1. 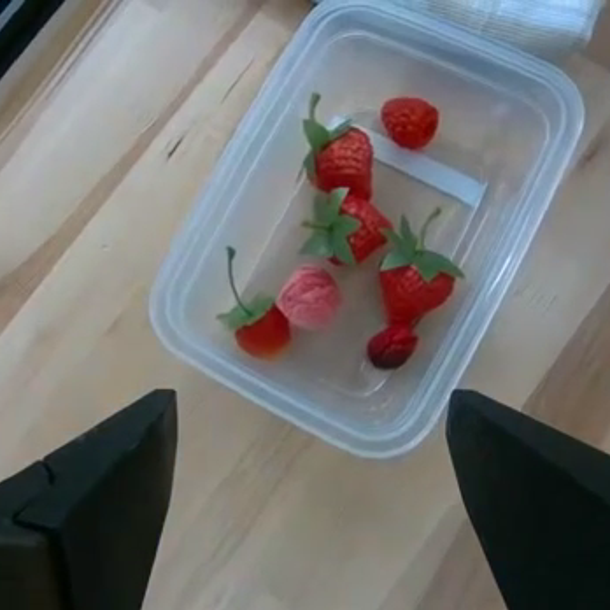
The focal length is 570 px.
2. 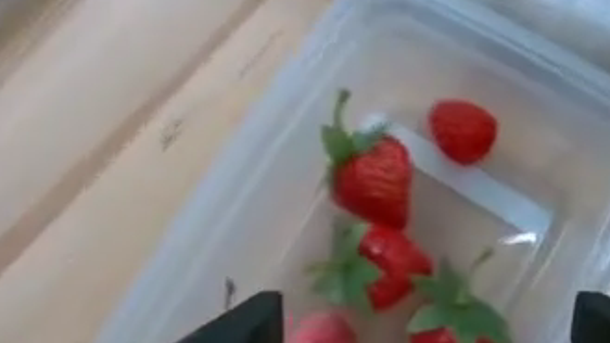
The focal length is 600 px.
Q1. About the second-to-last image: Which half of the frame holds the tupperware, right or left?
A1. right

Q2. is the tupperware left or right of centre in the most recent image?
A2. right

